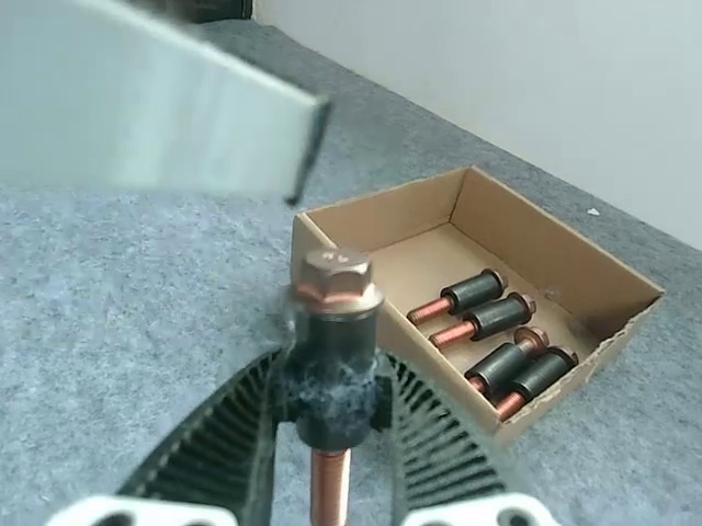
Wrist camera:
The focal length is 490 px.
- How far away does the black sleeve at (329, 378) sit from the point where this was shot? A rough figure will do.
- 10 cm
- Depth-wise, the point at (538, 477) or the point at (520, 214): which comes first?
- the point at (538, 477)
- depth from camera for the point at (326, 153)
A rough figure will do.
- 44 cm
